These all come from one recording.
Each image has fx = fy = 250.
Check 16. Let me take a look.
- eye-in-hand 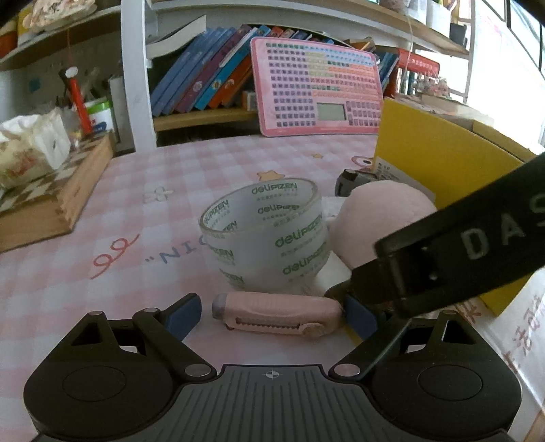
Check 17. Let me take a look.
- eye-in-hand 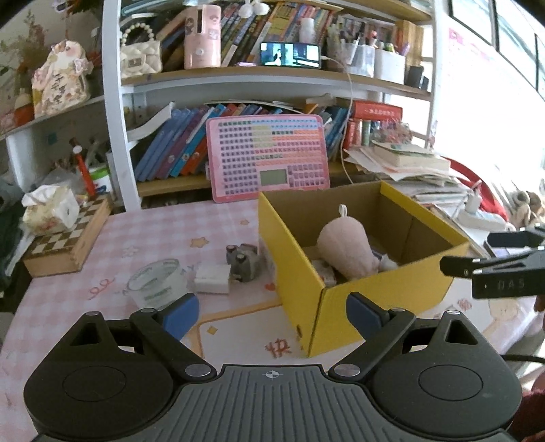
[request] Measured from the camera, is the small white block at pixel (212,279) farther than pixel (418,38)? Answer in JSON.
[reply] {"result": false}
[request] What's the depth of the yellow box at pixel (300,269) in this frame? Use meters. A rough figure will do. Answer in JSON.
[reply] {"result_m": 0.25}
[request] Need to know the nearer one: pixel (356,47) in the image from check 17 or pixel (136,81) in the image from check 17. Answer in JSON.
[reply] {"result": "pixel (136,81) in the image from check 17"}
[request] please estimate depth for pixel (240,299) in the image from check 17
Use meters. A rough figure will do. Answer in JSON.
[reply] {"result_m": 0.35}
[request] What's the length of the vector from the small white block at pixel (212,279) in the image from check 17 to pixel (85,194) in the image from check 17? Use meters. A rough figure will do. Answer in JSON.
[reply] {"result_m": 0.47}
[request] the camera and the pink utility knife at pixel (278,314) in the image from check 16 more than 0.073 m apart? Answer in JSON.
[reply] {"result": true}
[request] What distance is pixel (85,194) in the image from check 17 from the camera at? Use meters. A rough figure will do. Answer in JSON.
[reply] {"result_m": 0.52}
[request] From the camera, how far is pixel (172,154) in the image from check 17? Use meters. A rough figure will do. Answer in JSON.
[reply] {"result_m": 0.62}
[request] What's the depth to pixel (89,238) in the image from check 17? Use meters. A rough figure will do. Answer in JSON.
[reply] {"result_m": 0.43}
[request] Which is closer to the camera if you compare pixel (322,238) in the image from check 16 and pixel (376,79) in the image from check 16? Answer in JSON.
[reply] {"result": "pixel (322,238) in the image from check 16"}
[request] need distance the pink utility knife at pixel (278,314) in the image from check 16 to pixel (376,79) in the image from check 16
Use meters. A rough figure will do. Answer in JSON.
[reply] {"result_m": 0.60}
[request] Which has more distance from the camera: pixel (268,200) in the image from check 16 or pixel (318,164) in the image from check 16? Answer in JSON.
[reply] {"result": "pixel (318,164) in the image from check 16"}
